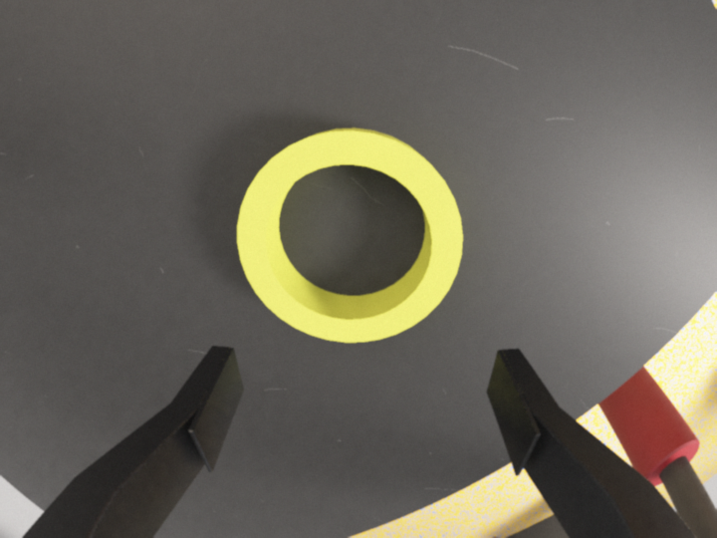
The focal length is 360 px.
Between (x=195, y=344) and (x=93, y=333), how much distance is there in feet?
0.33

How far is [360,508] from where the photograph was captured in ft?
1.00

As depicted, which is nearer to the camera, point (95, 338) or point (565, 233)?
point (565, 233)

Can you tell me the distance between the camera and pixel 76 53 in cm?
13.8

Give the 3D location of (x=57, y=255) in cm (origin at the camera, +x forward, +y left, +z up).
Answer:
(19.7, 22.1, 1.0)

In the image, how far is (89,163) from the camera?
0.17 m

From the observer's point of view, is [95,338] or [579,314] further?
[95,338]

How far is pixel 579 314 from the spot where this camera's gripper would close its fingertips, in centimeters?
18.2

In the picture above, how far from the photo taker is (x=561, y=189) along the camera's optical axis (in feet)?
0.54

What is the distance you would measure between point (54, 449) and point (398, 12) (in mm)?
626

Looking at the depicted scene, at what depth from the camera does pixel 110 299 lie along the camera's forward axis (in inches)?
8.24

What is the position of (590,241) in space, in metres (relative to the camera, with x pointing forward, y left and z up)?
(0.177, -0.134, 0.016)

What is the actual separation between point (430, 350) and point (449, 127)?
5.10 inches

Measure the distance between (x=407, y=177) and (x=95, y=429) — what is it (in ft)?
1.31

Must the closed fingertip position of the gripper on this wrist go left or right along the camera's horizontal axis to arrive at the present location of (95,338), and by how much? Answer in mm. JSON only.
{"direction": "left", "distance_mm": 211}

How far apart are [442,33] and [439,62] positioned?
0.01 metres

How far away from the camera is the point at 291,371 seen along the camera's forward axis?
22.4cm

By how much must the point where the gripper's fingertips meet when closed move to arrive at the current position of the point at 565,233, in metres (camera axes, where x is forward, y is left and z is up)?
(0.095, -0.114, 0.044)

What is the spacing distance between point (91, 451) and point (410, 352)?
414 mm

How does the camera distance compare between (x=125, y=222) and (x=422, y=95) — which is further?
(x=125, y=222)

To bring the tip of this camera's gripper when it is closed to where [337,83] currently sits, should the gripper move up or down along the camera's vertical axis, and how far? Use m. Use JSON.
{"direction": "up", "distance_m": 0.111}

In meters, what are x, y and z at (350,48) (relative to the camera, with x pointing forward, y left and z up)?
(0.143, 0.004, 0.102)

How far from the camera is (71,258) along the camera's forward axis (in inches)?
7.76

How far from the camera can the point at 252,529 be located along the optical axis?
1.152 feet

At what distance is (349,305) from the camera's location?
18.9 centimetres
